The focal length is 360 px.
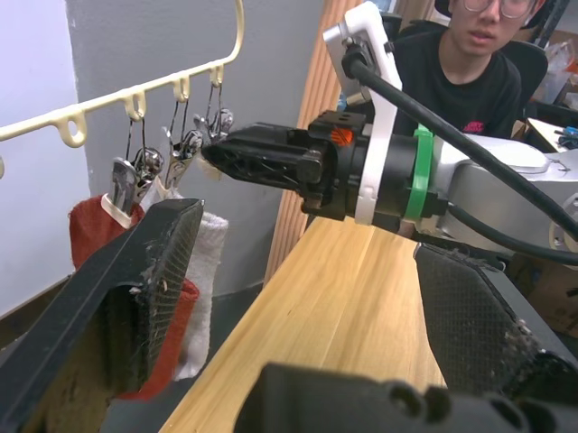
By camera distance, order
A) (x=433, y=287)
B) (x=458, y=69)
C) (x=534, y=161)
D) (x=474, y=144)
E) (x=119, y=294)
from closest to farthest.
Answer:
(x=119, y=294) → (x=433, y=287) → (x=474, y=144) → (x=534, y=161) → (x=458, y=69)

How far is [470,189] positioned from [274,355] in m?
0.268

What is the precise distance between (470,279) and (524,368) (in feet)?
0.069

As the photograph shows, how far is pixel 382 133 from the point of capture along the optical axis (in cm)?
18.5

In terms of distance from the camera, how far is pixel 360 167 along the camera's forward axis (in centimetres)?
18.7

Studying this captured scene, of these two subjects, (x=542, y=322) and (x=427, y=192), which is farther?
(x=427, y=192)

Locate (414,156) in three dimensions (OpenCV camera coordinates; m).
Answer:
(0.066, -0.031, 0.186)

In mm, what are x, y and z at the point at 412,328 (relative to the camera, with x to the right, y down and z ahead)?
(140, 128, 403)

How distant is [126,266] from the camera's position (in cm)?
6.4

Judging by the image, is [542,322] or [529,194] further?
[529,194]

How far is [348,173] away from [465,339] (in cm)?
12.2

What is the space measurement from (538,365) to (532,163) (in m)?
0.170

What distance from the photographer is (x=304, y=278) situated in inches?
19.29

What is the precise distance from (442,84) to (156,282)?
0.956 metres

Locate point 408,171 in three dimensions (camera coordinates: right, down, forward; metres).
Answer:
(0.062, -0.022, 0.184)

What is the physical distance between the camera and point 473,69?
84.0cm

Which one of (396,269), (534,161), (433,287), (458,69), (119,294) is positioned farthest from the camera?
(458,69)

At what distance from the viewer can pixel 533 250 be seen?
0.571 ft

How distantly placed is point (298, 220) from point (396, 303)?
0.189 m

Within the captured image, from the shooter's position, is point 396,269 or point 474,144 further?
point 396,269

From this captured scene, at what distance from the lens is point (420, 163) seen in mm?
185

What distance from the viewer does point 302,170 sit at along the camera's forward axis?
17.9 centimetres

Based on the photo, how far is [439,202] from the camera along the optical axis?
18.5 cm
